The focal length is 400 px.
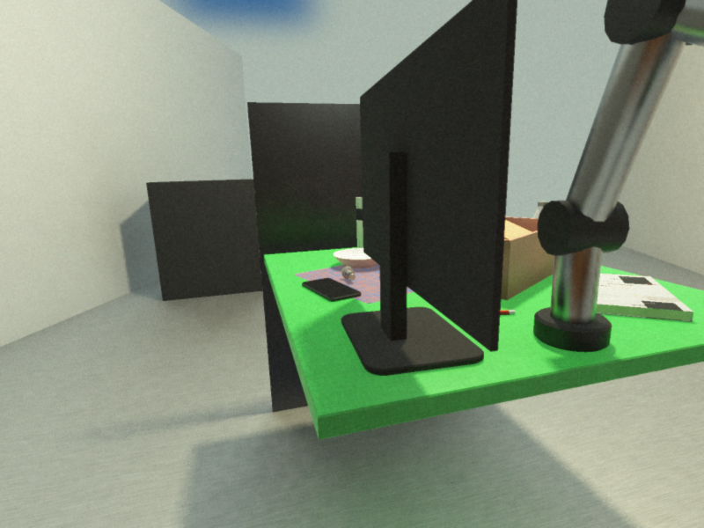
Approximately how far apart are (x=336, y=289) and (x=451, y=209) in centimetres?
48.0

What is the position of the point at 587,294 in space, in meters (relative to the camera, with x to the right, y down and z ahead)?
(0.330, 0.043, 0.557)

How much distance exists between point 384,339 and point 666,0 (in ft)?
1.619

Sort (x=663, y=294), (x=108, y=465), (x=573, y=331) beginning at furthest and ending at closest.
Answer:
(x=108, y=465)
(x=663, y=294)
(x=573, y=331)

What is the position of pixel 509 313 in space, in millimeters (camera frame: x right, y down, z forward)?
(279, 88, 707)

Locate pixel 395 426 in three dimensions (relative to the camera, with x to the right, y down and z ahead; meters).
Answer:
(0.158, 0.590, 1.446)

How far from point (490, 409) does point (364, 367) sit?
1.207m

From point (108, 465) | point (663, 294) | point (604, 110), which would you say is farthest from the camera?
point (108, 465)

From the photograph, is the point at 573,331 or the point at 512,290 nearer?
the point at 573,331

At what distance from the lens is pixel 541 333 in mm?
589

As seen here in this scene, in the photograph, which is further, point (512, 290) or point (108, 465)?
point (108, 465)

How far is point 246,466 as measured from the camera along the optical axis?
1.266 meters

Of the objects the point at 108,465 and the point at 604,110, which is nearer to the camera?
the point at 604,110

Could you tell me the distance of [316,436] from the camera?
140.1 centimetres

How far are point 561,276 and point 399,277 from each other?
0.231 metres

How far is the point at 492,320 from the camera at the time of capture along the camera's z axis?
358 mm

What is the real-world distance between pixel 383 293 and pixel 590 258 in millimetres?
291

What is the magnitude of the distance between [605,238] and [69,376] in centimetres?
223.9

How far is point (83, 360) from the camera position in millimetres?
2059

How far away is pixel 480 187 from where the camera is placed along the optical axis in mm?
361

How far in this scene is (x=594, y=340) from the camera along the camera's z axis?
0.550 meters

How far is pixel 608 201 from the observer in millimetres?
512

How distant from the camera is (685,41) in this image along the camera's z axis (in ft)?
1.339
